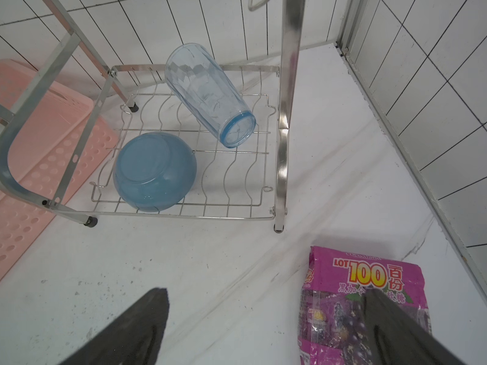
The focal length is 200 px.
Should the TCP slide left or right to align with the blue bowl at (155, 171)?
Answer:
left
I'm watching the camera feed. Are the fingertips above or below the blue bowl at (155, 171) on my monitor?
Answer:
Below.
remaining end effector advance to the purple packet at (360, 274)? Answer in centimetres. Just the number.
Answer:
11.1
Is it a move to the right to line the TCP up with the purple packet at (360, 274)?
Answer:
Yes.
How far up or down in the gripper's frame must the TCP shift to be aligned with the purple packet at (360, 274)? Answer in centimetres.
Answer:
11.3 down
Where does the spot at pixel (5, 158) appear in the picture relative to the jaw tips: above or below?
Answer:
Above.
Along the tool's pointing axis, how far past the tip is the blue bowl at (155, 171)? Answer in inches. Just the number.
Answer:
7.1
